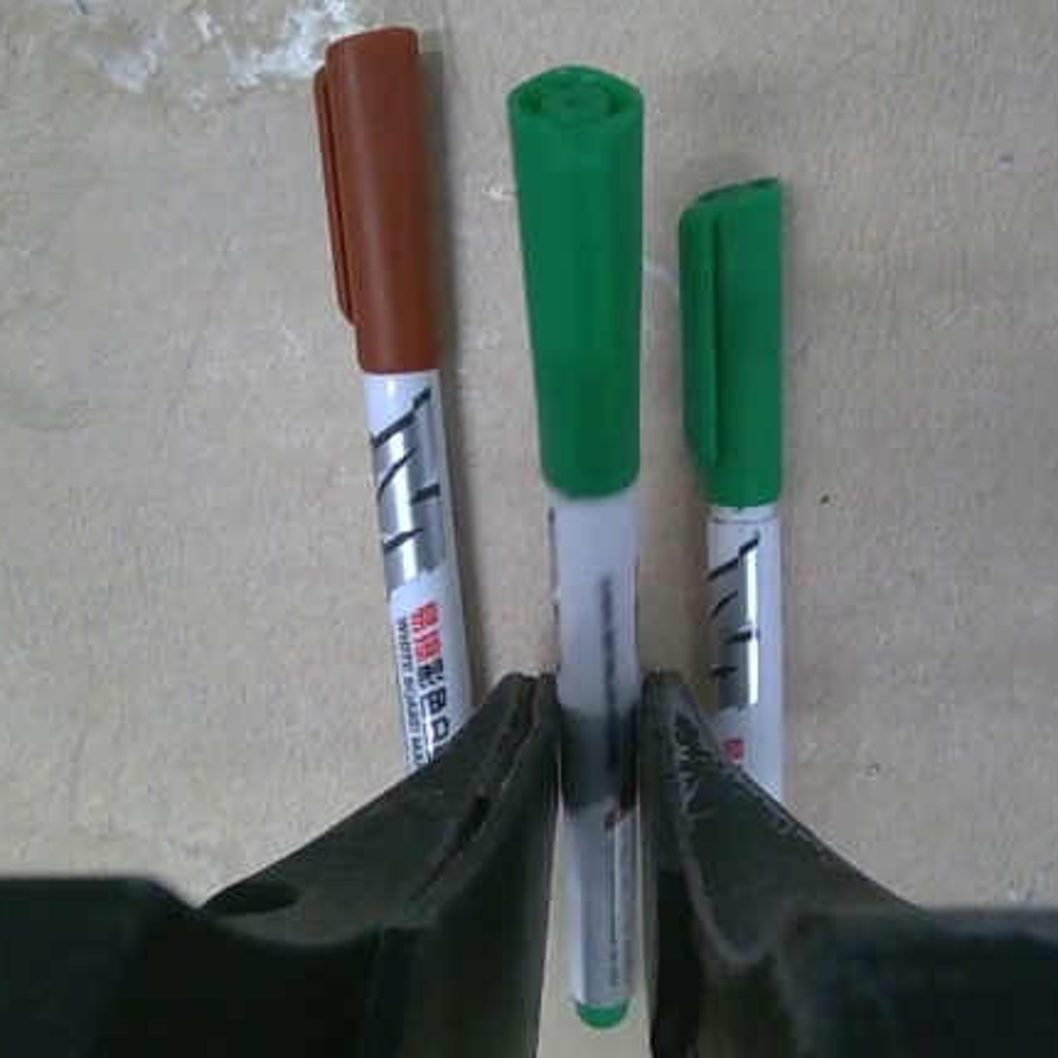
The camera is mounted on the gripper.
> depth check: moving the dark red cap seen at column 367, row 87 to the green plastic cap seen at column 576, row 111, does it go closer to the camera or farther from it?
closer
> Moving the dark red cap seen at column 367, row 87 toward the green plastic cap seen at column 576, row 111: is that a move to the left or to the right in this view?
right
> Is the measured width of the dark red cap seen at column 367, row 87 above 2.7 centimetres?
no
